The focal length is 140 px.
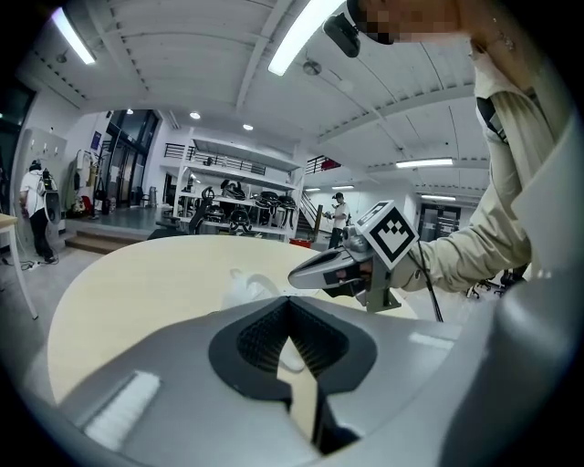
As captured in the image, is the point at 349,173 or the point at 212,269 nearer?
the point at 212,269

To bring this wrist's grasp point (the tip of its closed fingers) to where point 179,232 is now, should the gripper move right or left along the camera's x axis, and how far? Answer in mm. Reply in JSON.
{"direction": "left", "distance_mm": 1384}

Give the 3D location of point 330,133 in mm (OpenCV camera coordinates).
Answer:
(877, -2150, 2561)

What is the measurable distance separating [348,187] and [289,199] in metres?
3.881

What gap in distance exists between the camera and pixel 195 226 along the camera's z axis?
1.460 m

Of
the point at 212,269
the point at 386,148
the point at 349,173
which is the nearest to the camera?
the point at 212,269

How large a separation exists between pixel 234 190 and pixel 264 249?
1.850 metres

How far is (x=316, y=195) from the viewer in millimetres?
6430

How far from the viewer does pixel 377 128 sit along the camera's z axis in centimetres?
199.0

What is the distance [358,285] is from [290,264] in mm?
413

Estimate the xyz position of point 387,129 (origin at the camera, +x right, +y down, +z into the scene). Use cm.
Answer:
(183.6, -194.3, 193.0)

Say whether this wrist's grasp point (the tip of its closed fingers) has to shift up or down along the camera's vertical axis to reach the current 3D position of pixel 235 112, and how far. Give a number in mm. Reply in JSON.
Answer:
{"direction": "up", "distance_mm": 2355}

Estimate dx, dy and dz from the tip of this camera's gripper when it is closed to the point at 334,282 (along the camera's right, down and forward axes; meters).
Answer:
(0.055, 0.018, 0.076)

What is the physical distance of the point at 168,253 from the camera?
1.357ft

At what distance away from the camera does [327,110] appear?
1952 millimetres

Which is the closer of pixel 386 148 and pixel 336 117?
pixel 336 117

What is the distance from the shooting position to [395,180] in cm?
390.7

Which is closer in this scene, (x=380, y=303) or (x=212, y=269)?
(x=380, y=303)

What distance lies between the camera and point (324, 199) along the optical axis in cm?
609.5

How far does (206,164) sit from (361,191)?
506.7cm

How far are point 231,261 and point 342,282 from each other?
1.455 feet

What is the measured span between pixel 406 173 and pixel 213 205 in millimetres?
5102

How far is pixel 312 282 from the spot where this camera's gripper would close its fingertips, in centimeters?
8.9

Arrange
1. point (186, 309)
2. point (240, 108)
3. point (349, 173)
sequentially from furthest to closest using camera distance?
1. point (349, 173)
2. point (240, 108)
3. point (186, 309)

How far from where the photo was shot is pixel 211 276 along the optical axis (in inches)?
14.36

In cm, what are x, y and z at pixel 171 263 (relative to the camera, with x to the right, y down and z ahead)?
(-38.9, 10.1, 36.2)

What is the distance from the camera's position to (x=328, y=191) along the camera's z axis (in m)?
5.932
